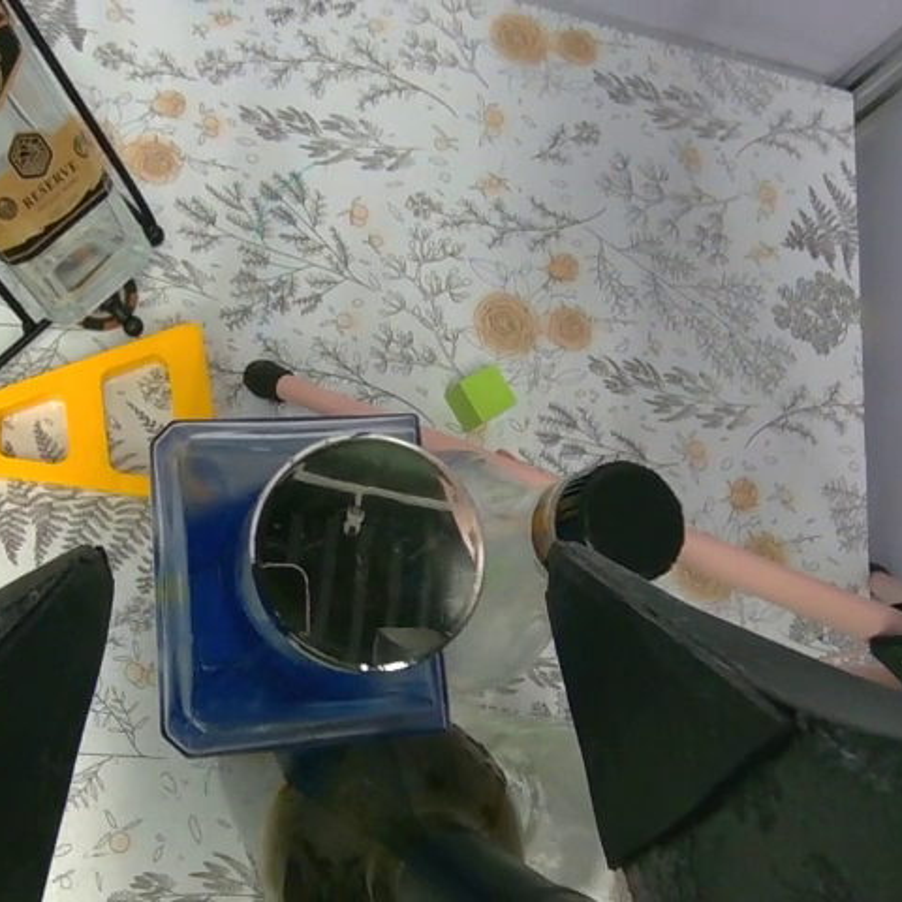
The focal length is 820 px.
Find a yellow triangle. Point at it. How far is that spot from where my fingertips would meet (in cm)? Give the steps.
Where the fingertips would meet: at (326, 560), depth ≈ 14.9 cm
Yellow triangle: at (175, 348), depth ≈ 42.0 cm
Ahead = object depth - fingertip depth = 42.0 - 14.9 = 27.1 cm
Right of the fingertips ≈ -7.9 cm
Down from the fingertips ≈ -7.6 cm
Distance = √(ahead² + right² + down²) = √(27.1² + (-7.9)² + (-7.6)²) = 29.2 cm
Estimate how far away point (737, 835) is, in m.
0.080
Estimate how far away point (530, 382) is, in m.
0.472
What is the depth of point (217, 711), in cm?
16.9
